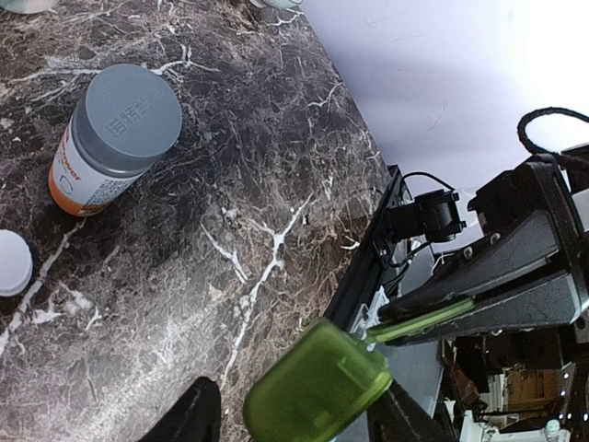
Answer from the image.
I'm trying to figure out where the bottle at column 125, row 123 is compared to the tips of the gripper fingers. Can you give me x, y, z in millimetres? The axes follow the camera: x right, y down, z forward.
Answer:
(-73, -97, 30)
